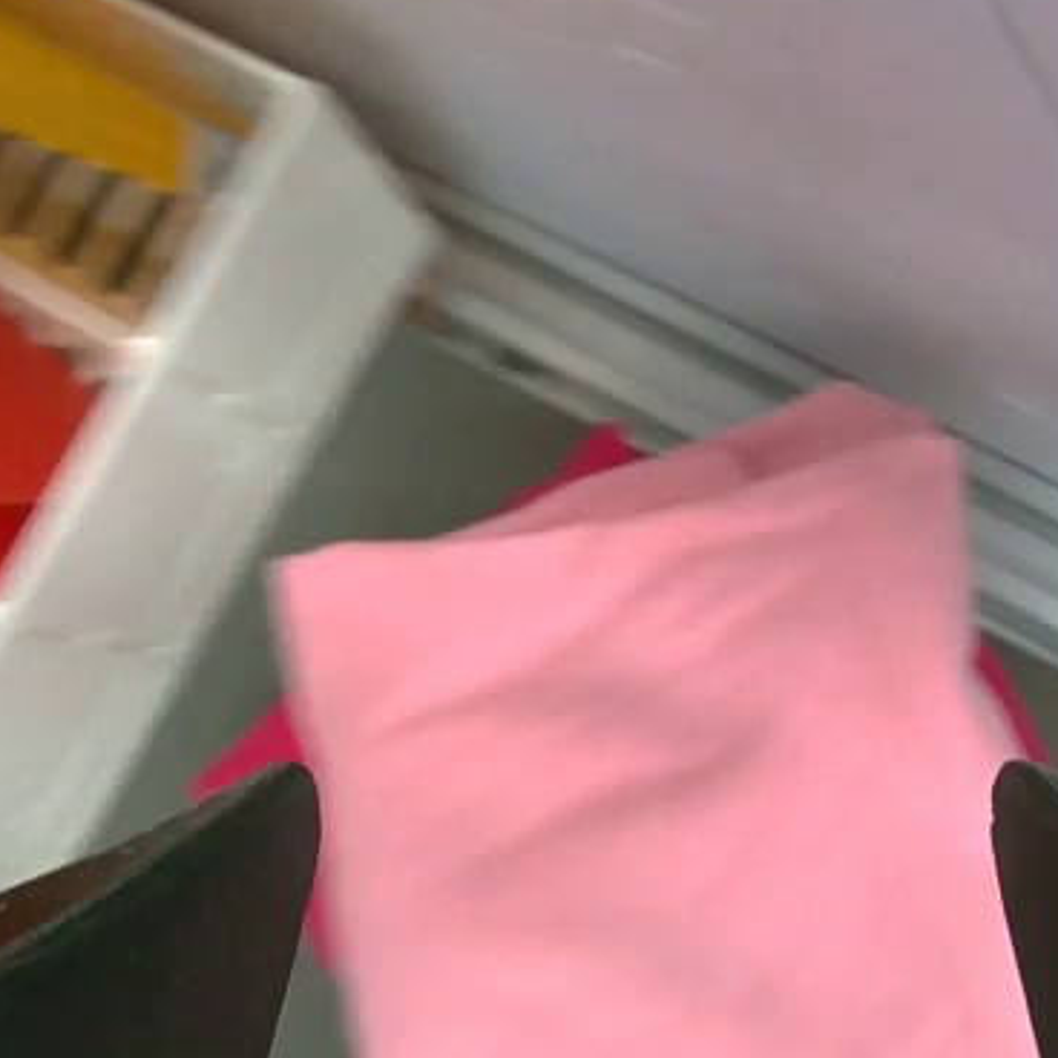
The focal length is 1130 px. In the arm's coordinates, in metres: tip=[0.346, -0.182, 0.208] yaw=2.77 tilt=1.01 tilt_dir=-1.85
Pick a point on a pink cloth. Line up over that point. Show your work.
Pink cloth: at (659, 754)
Spot straight below the gripper: (741, 783)
Gap right in the picture: about -0.021 m
Gap up in the picture: about 0.007 m
Picture right, in the arm's axes = (cos(yaw), sin(yaw)) = (cos(2.77), sin(2.77)) = (-0.932, 0.363)
Picture up, in the arm's axes = (-sin(yaw), cos(yaw)) = (-0.363, -0.932)
Move = gap right * picture right + gap up * picture up = -0.021 * (-0.932, 0.363) + 0.007 * (-0.363, -0.932) = (0.017, -0.014) m
Target = tip + move = (0.346, -0.182) + (0.017, -0.014) = (0.363, -0.196) m
Distance to move = sqrt(0.017^2 + (-0.014)^2) = 0.022 m
Already lined up (within 0.02 m)? 0.022 >= 0.02, so no
